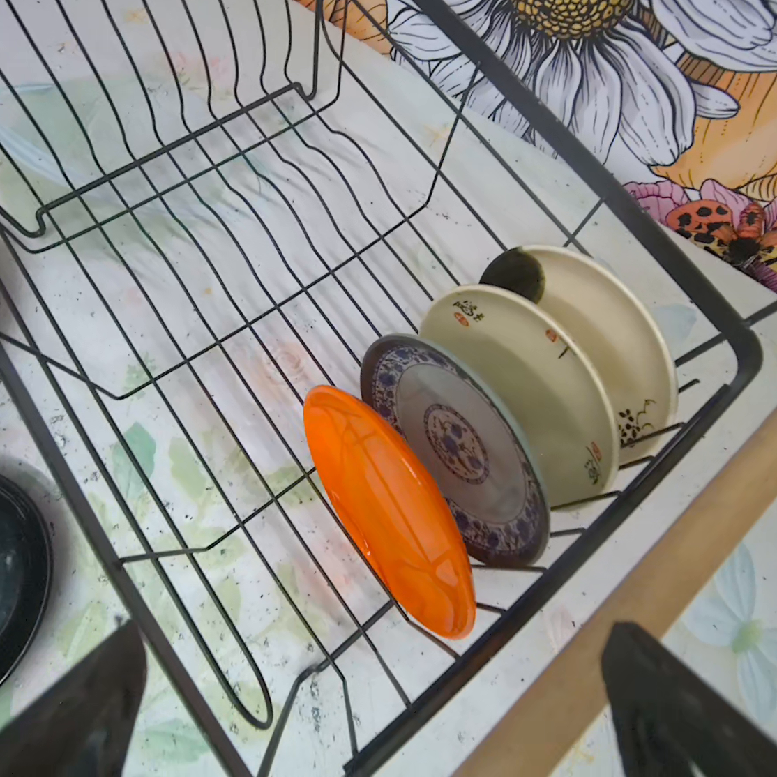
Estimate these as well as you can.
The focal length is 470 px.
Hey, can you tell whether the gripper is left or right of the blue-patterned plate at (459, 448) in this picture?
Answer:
Left
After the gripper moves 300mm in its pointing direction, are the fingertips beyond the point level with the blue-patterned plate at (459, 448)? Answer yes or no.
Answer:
Yes
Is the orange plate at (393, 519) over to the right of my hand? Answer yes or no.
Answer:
Yes
